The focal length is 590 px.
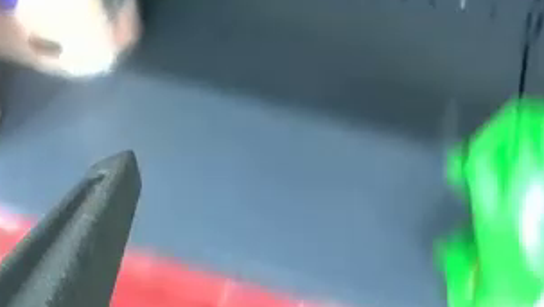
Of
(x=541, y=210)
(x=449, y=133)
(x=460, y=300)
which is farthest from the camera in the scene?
(x=449, y=133)

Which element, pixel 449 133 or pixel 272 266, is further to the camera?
pixel 449 133

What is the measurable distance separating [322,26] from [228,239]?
21.5 cm

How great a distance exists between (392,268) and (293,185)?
3.15 inches

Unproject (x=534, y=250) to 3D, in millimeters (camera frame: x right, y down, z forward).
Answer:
(102, 38, 222)

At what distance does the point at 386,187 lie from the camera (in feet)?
1.181

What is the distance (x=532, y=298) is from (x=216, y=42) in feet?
0.988

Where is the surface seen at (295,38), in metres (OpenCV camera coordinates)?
(0.020, -0.087, 0.463)

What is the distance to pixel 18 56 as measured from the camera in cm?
42.5

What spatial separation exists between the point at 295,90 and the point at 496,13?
18.2 centimetres

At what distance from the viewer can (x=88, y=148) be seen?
15.01 inches

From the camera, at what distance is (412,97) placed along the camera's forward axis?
41.7cm

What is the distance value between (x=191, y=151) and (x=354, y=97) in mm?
120

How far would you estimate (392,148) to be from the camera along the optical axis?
1.260ft

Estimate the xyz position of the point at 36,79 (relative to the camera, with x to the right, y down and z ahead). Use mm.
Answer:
(-158, -49, 423)

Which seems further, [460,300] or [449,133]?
[449,133]

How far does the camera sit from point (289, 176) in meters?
0.365

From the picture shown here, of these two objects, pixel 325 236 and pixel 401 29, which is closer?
pixel 325 236

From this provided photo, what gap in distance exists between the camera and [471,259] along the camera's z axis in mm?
289

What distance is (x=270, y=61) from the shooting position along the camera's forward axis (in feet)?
1.454

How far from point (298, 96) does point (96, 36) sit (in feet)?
0.462

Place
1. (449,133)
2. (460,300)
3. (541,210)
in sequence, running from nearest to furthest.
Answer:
1. (541,210)
2. (460,300)
3. (449,133)

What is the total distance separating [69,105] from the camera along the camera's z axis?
408mm
